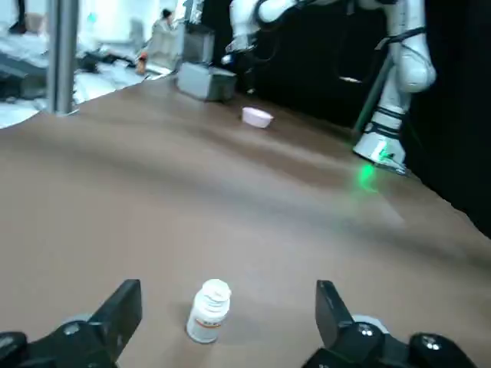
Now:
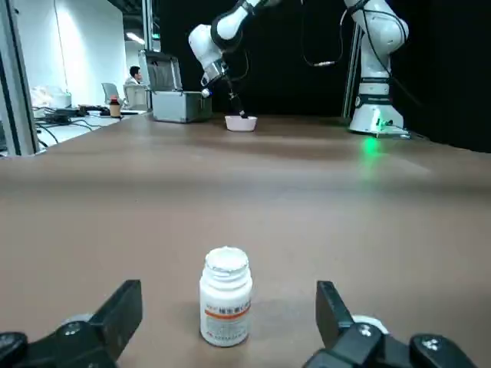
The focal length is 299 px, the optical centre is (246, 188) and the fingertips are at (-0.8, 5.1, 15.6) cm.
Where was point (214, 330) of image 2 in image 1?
[196, 332]
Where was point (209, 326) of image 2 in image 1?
[193, 328]
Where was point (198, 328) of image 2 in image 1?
[185, 325]
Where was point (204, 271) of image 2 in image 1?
[198, 293]
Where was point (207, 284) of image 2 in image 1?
[199, 303]
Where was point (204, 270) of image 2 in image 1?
[199, 292]
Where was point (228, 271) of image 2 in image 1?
[215, 299]
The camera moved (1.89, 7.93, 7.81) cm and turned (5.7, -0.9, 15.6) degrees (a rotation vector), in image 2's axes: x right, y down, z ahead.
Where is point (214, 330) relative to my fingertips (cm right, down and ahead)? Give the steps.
Same point in image 1: (196, 332)
Lens distortion: small
Without the rotation = (196, 332) rotated by (-5.7, 0.9, -15.6) degrees = (245, 378)
Disparity in y = 378 − 330 = 48 px
Pixels from centre = 378 − 188 = 190 px
Depth = (focal length × move down − pixels from centre × move ahead) / disparity = (299 × 7.93 − 190 × 7.81) / 48 = (2371.07 − 1483.9) / 48 = 887.17 / 48 = 18.5 cm
Right of the camera = (x − centre x) × depth / focal length = (214 − 246) × 18.5 / 299 = -2.0 cm
Down from the camera = (y − centre y) × depth / focal length = (330 − 188) × 18.5 / 299 = 8.8 cm
From the fingertips = (right, down, depth) − fingertips = (-2.0, 8.8, 18.5) − (-0.8, 5.1, 15.6) = (-1.2, 3.7, 2.9) cm
Between the fingers? no
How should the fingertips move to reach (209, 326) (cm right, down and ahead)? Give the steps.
Same point in image 1: (193, 328)
Lens distortion: small
Without the rotation = (193, 328) rotated by (-5.7, 0.9, -15.6) degrees = (241, 375)
Disparity in y = 375 − 326 = 49 px
Pixels from centre = 375 − 188 = 187 px
Depth = (focal length × move down − pixels from centre × move ahead) / disparity = (299 × 7.93 − 187 × 7.81) / 49 = (2371.07 − 1460.47) / 49 = 910.6 / 49 = 18.6 cm
Right of the camera ≈ -2.4 cm
Down from the camera ≈ 8.7 cm
From the fingertips = (right, down, depth) − fingertips = (-2.4, 8.7, 18.6) − (-0.8, 5.1, 15.6) = (-1.6, 3.6, 3.0) cm
Between the fingers? no
